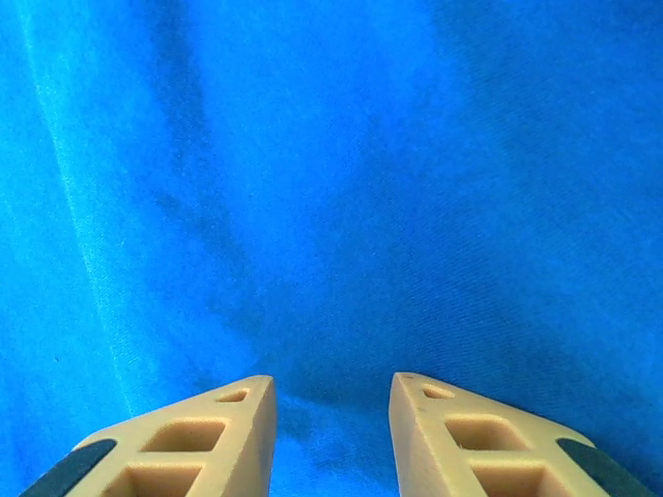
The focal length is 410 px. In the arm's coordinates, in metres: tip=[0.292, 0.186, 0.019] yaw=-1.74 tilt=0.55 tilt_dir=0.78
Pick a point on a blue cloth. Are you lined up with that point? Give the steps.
Blue cloth: pixel (327, 197)
Spot straight below the gripper: (342, 388)
Error right in the picture ≈ -0.004 m
Error up in the picture ≈ 0.045 m
Picture right, in the arm's axes = (cos(yaw), sin(yaw)) = (cos(-1.74), sin(-1.74)) = (-0.168, -0.986)
Picture up, in the arm's axes = (-sin(yaw), cos(yaw)) = (0.986, -0.168)
Move = error right * picture right + error up * picture up = -0.004 * (-0.168, -0.986) + 0.045 * (0.986, -0.168) = (0.045, -0.004) m
New position = tip + move = (0.292, 0.186) + (0.045, -0.004) = (0.337, 0.182) m
Length of the move = sqrt(0.045^2 + (-0.004)^2) = 0.045 m
Lined up (within 0.02 m)? 0.045 >= 0.02, so no
